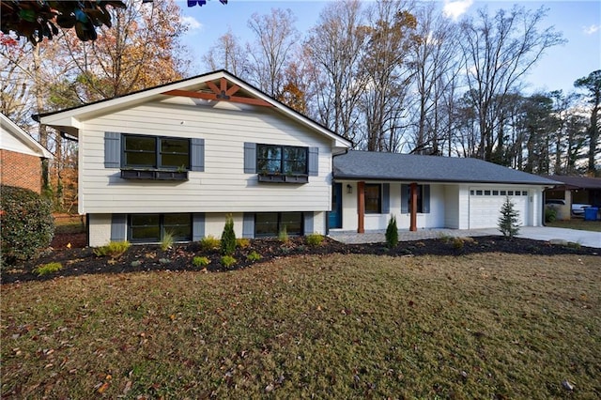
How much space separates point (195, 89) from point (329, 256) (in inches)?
260

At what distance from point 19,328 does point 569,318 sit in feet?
24.0

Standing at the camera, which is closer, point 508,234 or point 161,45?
point 508,234

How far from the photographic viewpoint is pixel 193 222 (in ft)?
28.3

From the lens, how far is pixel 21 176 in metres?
11.9

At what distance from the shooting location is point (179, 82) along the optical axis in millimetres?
7910

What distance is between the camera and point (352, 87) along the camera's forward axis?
21.7 meters

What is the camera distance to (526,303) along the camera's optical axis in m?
4.30

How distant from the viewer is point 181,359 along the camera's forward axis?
2.81 meters

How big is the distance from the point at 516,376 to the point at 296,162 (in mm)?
7952

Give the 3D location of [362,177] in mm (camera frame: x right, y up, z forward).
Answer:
(2475, 874, 10664)

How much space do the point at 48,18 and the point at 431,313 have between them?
4.98 meters

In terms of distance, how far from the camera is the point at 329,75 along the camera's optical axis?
856 inches

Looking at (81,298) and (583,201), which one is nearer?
(81,298)

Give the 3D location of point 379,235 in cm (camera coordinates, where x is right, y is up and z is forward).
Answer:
(319, -141, 1080)

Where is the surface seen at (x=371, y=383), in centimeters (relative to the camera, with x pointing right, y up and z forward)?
(66, -171, 250)

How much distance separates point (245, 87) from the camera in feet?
28.0

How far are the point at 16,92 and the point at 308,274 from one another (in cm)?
2266

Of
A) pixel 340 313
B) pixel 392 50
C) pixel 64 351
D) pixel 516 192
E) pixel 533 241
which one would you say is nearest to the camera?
pixel 64 351

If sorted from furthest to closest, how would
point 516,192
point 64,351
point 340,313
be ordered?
point 516,192 → point 340,313 → point 64,351

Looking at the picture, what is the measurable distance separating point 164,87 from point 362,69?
17496mm

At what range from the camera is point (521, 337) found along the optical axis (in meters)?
3.30

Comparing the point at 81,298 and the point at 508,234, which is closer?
the point at 81,298
